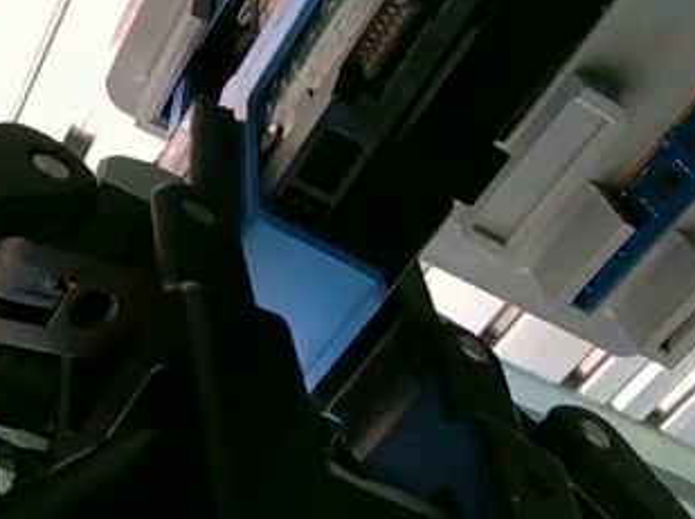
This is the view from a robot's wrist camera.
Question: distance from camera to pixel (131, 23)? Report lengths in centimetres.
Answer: Roughly 24.5 centimetres.

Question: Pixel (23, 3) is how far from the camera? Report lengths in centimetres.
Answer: About 24.1 centimetres from the camera.

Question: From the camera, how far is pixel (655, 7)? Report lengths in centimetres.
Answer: 25.7 centimetres from the camera.

